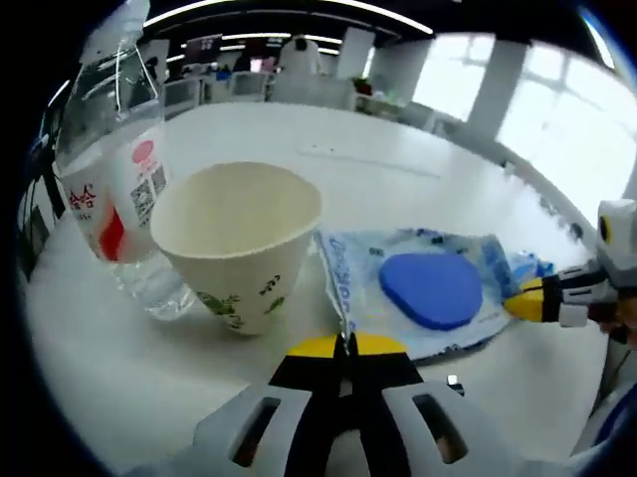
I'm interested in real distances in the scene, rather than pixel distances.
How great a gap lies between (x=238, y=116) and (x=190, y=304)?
0.573m

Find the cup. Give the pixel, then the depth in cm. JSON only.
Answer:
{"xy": [239, 238], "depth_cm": 11.6}

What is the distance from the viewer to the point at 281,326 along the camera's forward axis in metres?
0.122

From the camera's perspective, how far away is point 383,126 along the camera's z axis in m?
0.681

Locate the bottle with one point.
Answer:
(114, 169)

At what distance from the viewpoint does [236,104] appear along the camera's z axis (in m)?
0.616

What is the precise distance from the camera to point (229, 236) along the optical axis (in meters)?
0.112

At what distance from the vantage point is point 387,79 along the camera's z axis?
3.952m

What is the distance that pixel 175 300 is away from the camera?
0.349 feet

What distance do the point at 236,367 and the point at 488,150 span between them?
3.072 m

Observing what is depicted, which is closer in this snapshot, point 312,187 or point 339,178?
point 312,187

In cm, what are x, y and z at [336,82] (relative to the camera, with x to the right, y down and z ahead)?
(-1.6, -92.3, 94.6)

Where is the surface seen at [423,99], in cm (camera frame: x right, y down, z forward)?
(159.2, -275.5, 308.9)

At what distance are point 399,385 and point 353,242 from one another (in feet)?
0.415

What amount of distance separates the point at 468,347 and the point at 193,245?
0.638ft

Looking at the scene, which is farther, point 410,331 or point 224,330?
point 410,331

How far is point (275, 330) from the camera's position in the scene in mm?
119

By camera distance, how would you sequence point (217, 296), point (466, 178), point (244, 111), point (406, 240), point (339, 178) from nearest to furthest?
point (217, 296)
point (406, 240)
point (339, 178)
point (466, 178)
point (244, 111)

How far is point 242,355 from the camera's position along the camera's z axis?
4.02 inches
